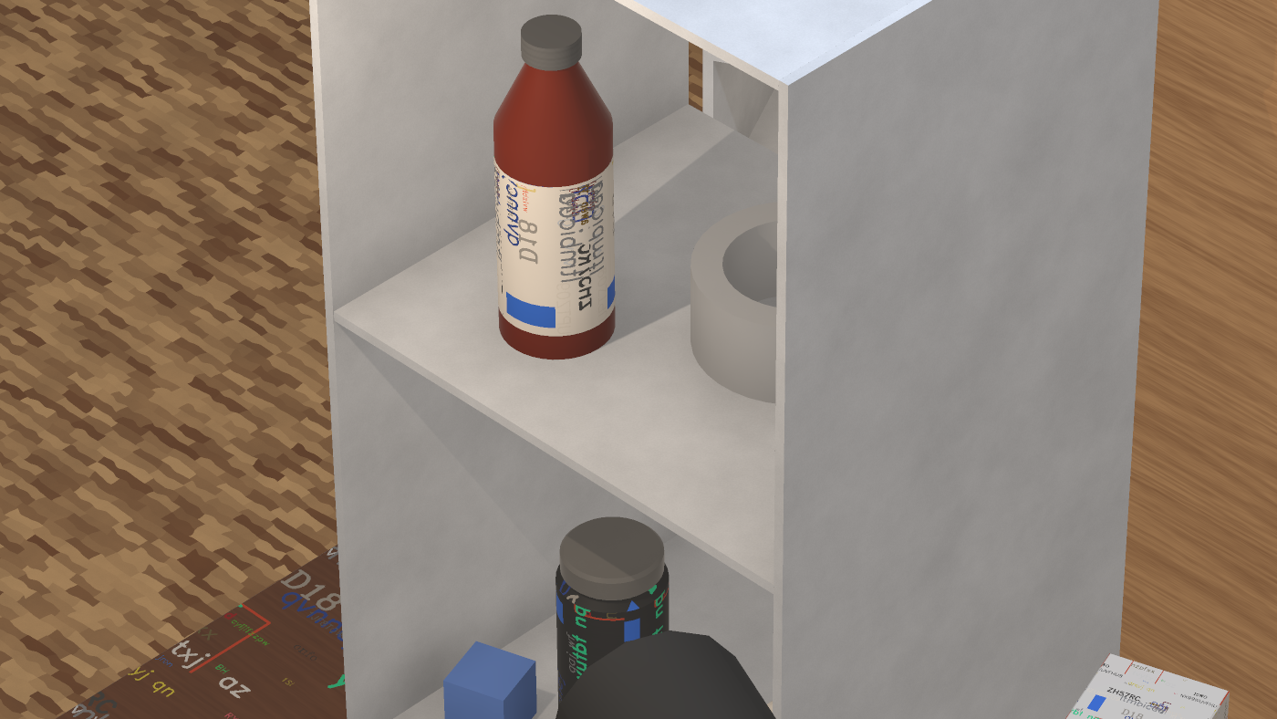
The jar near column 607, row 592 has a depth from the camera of two hundred ninety centimetres.
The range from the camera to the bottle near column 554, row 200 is two hundred seventy-two centimetres.
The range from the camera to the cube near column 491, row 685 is two hundred ninety-eight centimetres.
